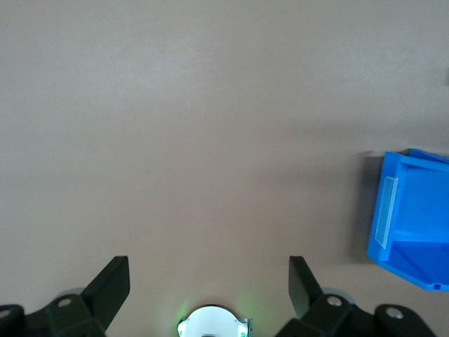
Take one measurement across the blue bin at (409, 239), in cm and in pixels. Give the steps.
True size ≈ 24.6 cm
Edge pixels: (408, 155), (408, 279)
Size in pixels = 279 − 155 = 124 px
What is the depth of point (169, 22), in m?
0.541
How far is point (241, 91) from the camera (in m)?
0.569
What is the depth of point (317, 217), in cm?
63.5
